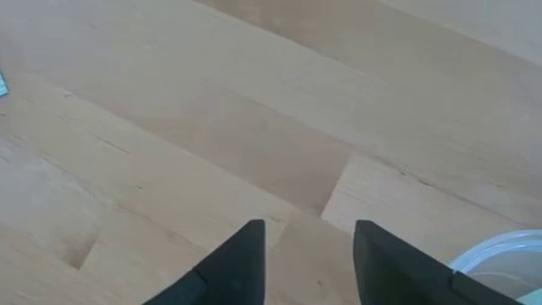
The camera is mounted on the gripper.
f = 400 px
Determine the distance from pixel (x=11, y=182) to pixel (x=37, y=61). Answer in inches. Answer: 3.4 in
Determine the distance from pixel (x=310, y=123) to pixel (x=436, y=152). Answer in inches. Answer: 3.0 in
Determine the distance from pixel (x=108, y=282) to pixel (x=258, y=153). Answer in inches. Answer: 4.7 in
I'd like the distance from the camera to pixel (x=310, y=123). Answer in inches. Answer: 9.6 in
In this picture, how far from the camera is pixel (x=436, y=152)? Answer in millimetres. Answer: 232 mm
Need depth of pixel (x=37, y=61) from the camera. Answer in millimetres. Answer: 278 mm
